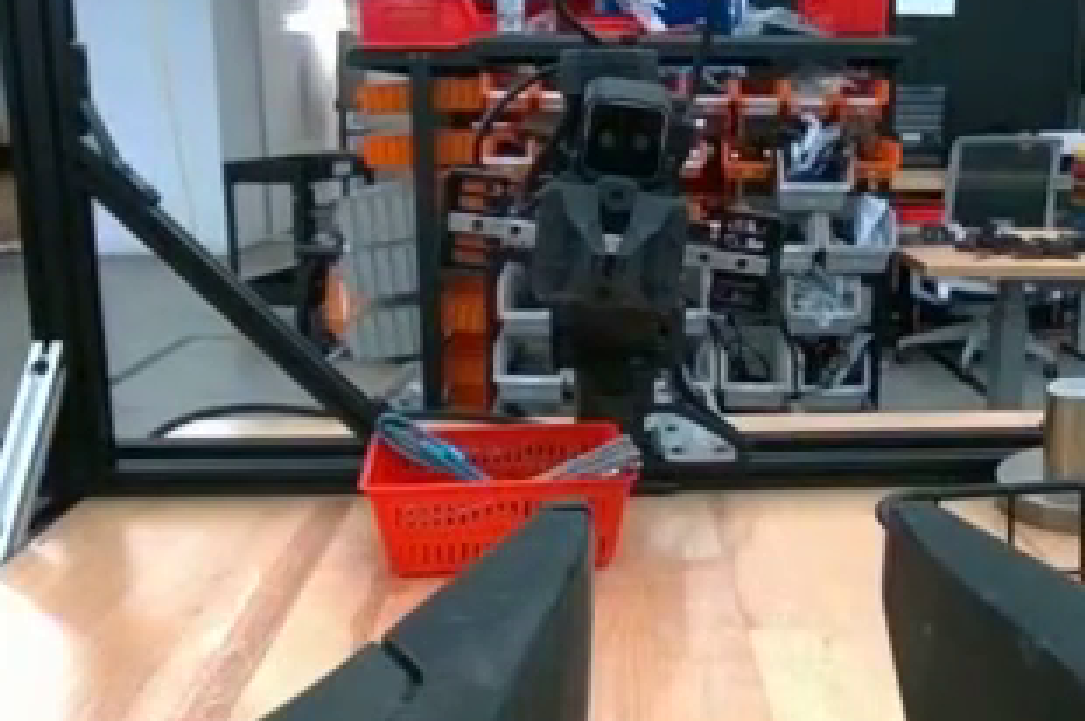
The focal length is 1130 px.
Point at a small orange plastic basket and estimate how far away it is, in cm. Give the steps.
Pixel: (439, 516)
Endpoints: (373, 505), (632, 488)
Size in pixels = sqrt((632 - 373)**2 + (505 - 488)**2) = 260 px
Physical size ~ 14.1 cm
Depth = focal length * physical size / size in pixels = 1130 * 14.1 / 260 = 61.3 cm
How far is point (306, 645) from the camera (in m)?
0.552
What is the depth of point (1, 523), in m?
0.666
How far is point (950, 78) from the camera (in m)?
4.976
